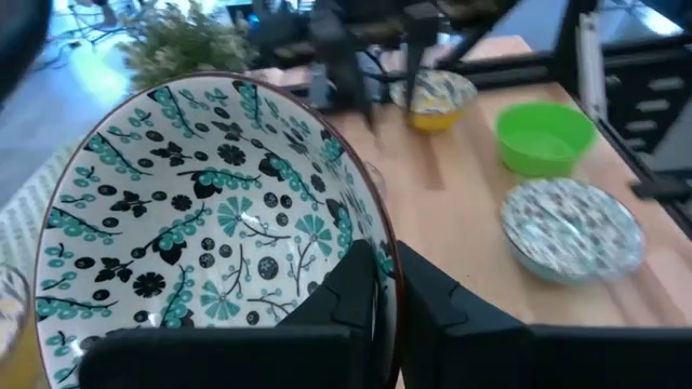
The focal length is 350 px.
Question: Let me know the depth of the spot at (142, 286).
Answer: Approximately 15.3 centimetres.

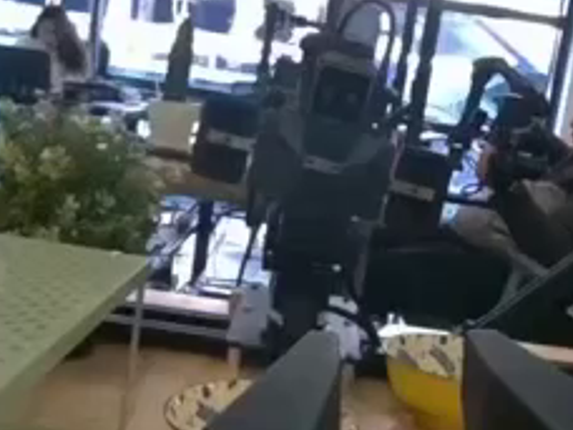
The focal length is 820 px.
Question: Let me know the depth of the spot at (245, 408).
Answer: Approximately 8.1 centimetres.

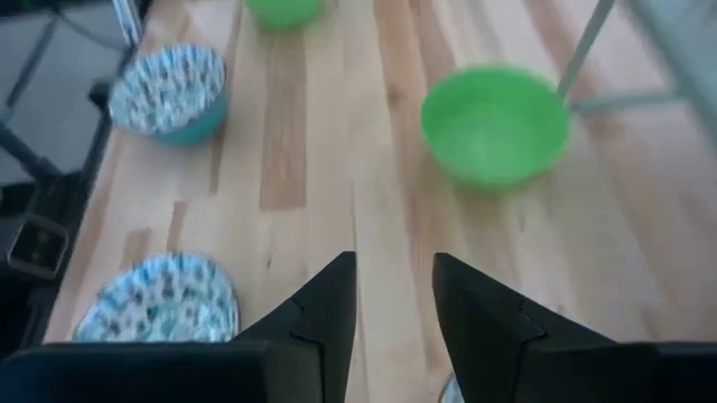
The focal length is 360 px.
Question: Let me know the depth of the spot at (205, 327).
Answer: Approximately 28.3 centimetres.

